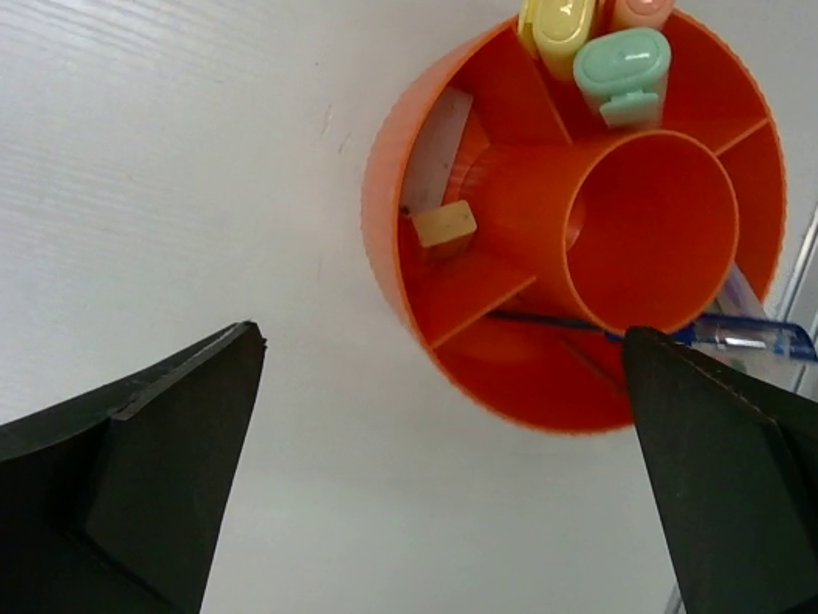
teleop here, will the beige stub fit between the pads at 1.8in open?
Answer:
yes
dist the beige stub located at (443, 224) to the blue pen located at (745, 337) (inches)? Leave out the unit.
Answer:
4.3
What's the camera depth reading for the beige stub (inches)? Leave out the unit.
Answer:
8.8
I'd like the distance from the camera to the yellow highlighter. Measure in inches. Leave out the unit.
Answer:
5.8
